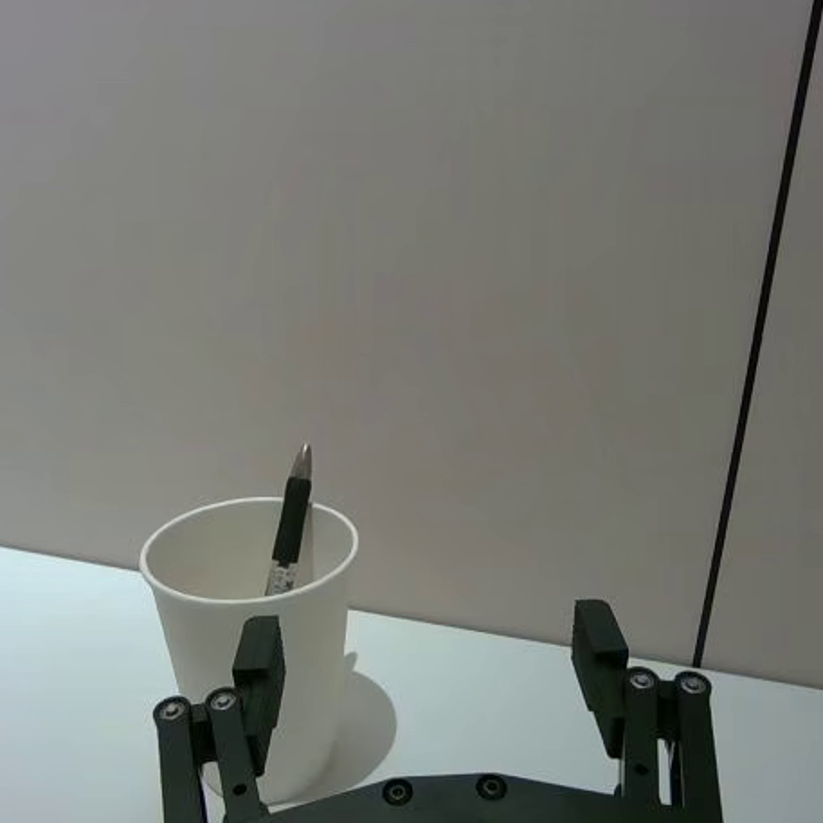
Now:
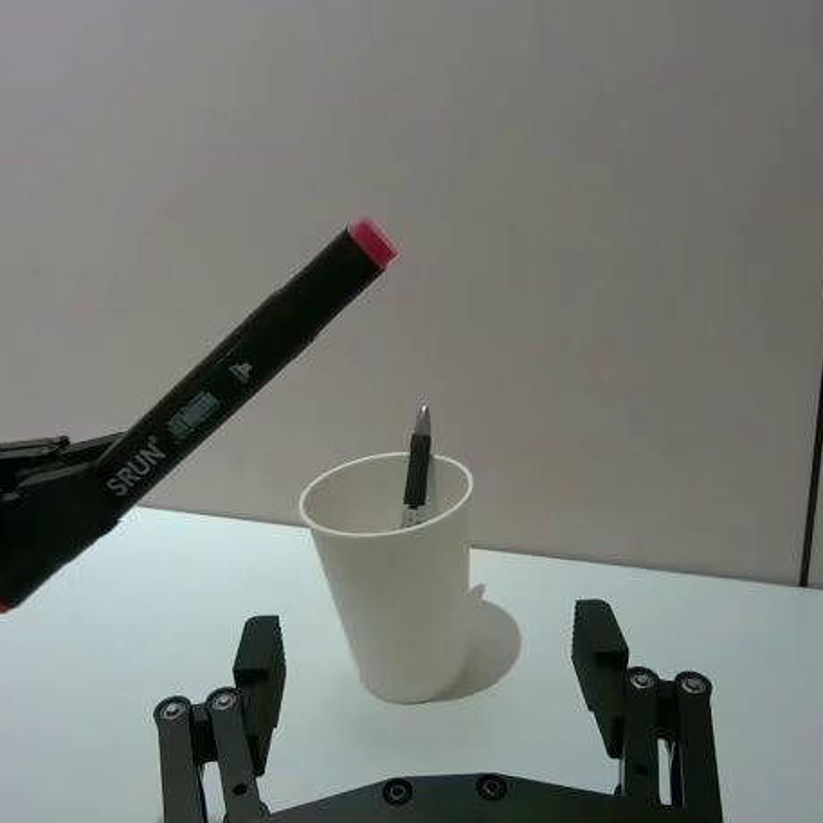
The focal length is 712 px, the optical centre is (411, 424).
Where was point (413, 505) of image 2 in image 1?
[283, 561]
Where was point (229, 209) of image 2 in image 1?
[90, 196]
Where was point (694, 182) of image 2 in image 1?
[619, 225]
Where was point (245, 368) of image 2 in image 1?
moved
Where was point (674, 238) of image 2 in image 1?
[594, 283]
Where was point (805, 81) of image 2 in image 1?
[741, 133]
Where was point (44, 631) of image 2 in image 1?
out of view
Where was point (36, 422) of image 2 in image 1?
out of view
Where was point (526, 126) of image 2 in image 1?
[445, 143]
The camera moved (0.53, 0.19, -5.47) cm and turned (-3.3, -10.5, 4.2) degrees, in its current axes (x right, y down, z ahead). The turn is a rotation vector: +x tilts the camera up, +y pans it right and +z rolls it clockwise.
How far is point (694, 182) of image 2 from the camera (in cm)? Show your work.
In image 1: (619, 225)
Lens distortion: small
Corrected for the turn = (619, 225) rotated by (3.3, 10.5, -4.2) degrees = (757, 142)
Parallax in x = 757 - 694 = 63 px
Pixels from centre = 757 - 411 = 346 px
Depth = (focal length · move right - pixels from centre · move ahead) / parallax = (712 · 0.53 - 346 · (-5.47)) / 63 = (377.36 - (-1892.62)) / 63 = 2269.98 / 63 = 36.0 cm
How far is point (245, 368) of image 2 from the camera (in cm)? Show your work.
In image 1: it moved, so can't triangulate
Estimated depth ≈ 17.8 cm
